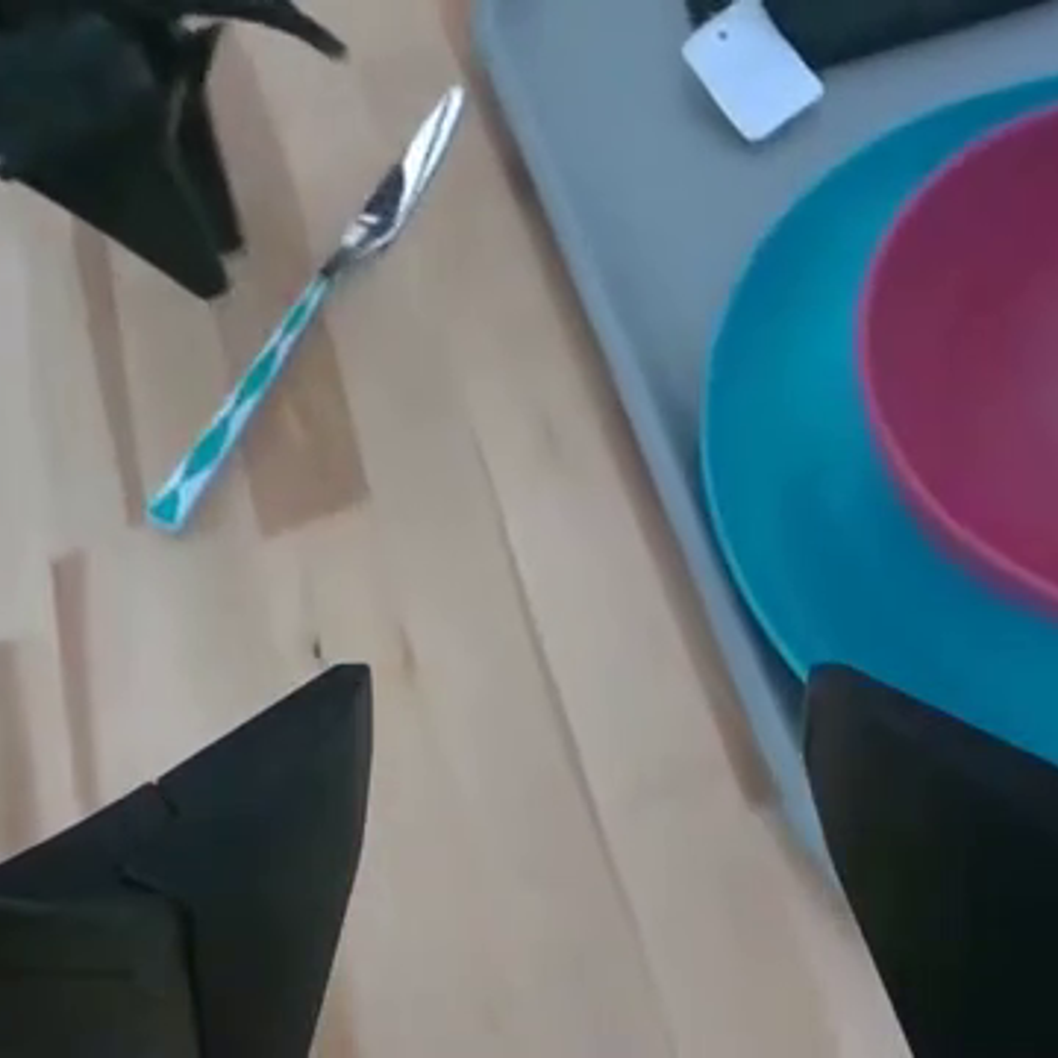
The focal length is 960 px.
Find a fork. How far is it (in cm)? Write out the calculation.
Position in the image: (298, 315)
Opposite edges: (159, 524), (460, 111)
Apparent span = √((460 - 159)² + (524 - 111)²) = 511 px
Actual span ≈ 21.8 cm
Depth = focal length · actual span / apparent span = 960 · 21.8 / 511 = 41.0 cm
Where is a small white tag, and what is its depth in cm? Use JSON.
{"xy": [745, 66], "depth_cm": 37.0}
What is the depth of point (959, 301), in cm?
27.8
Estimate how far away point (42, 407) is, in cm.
40.9
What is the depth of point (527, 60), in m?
0.407
